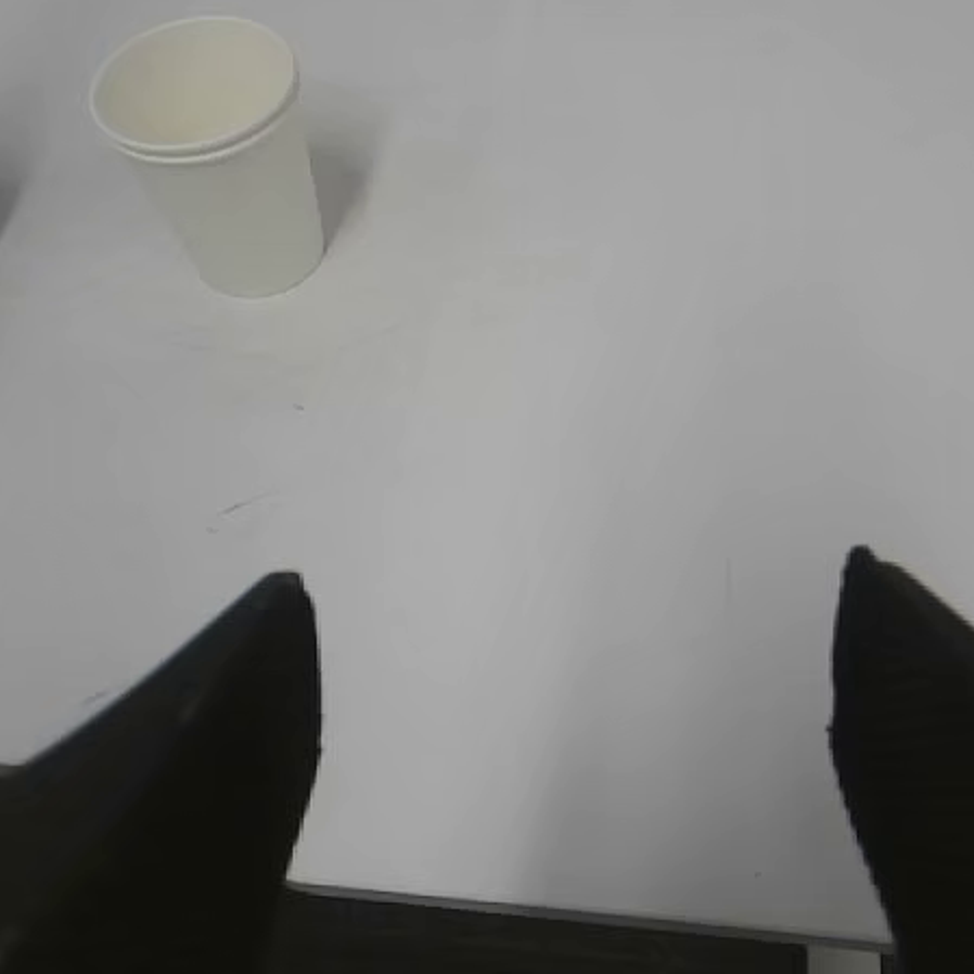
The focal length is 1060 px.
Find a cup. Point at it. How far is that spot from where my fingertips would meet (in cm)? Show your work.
Where the fingertips would meet: pixel (576, 637), depth ≈ 12.1 cm
Cup: pixel (220, 150), depth ≈ 36.3 cm
Forward = object depth - fingertip depth = 36.3 - 12.1 = 24.2 cm
Right of the fingertips ≈ -12.3 cm
Down from the fingertips ≈ -11.5 cm
Distance = sqrt(forward^2 + right^2 + down^2) = sqrt(24.2^2 + (-12.3)^2 + (-11.5)^2) = 29.5 cm
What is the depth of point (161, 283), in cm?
45.0
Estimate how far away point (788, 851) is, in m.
0.316
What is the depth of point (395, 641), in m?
0.357
